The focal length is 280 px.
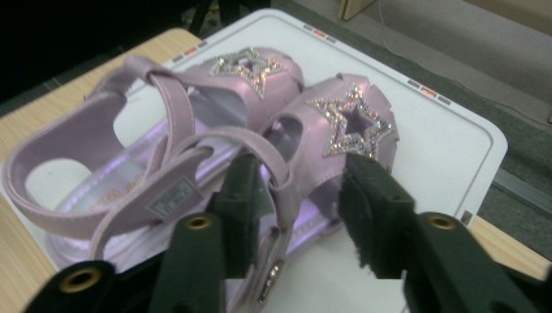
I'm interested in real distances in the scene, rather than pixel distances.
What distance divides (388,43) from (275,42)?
157.7 centimetres

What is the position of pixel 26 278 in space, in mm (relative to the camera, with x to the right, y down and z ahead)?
(-259, 127, 293)

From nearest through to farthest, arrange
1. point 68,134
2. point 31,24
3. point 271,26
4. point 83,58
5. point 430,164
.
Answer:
point 68,134 → point 430,164 → point 271,26 → point 31,24 → point 83,58

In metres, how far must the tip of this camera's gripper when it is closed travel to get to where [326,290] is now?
0.071

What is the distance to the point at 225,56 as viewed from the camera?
16.7 cm

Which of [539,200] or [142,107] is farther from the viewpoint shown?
[539,200]

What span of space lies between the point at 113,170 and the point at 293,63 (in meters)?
0.125

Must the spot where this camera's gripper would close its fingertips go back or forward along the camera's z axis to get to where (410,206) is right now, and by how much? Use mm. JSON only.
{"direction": "back", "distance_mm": 42}

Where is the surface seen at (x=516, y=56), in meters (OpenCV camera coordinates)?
(1.352, -0.560, 1.579)

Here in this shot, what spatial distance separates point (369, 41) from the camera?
1.592 m

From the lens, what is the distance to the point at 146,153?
164mm

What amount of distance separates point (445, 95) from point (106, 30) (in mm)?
1611

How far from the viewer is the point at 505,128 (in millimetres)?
1306

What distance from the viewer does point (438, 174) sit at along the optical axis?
18.6 cm

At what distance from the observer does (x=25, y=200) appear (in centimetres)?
10.2

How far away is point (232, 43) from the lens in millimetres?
246

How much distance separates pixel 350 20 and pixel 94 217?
187.1cm

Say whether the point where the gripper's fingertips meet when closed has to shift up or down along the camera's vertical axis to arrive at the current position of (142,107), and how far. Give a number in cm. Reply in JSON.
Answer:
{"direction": "up", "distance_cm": 4.1}

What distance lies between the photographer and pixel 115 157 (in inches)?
6.27

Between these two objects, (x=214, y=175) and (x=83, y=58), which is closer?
(x=214, y=175)

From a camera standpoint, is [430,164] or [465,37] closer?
[430,164]

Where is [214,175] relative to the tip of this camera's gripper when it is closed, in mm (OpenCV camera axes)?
(-45, 4, 53)

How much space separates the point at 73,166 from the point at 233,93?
113mm

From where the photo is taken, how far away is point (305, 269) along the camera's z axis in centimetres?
14.9

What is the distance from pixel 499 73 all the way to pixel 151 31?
1822mm

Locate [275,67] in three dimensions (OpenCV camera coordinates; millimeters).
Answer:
(0, -54, 171)

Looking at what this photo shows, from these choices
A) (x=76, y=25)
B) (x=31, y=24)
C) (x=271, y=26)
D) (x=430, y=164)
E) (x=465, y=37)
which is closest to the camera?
(x=430, y=164)
